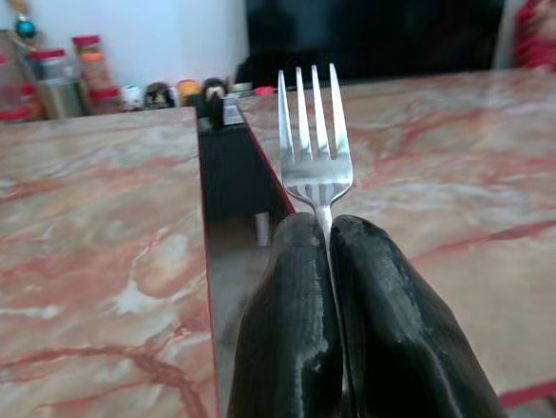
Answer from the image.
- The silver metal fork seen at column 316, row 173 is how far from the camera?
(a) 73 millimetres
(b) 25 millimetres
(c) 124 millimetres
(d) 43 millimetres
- (c)
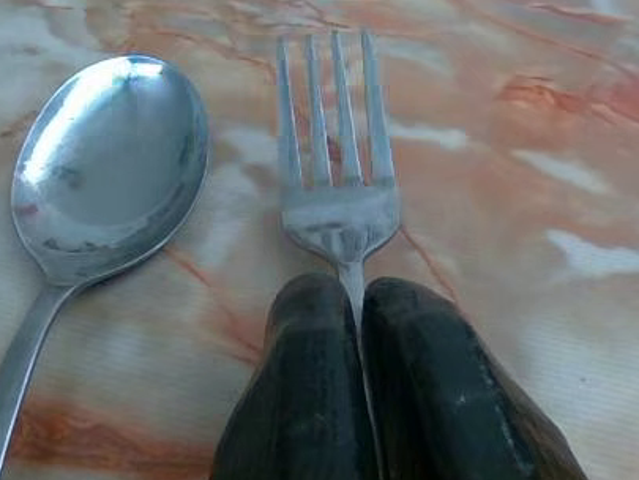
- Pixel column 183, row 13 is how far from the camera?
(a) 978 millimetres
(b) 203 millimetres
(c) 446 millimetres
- (b)
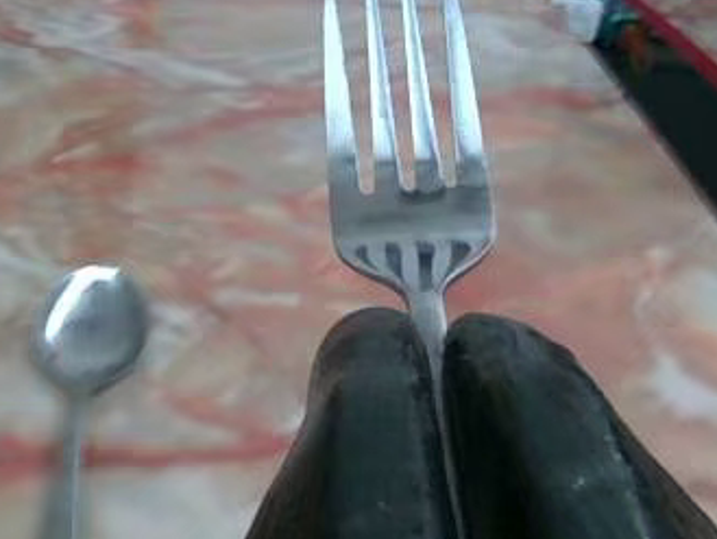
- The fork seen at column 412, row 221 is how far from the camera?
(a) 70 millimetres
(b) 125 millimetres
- (b)
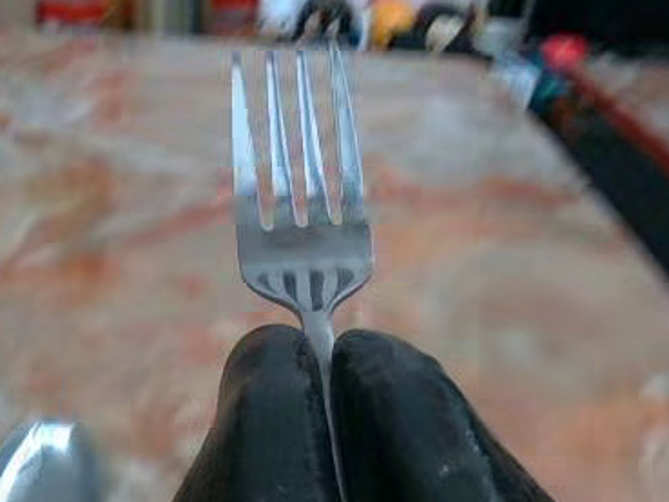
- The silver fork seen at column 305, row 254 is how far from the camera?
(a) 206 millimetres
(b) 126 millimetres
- (b)
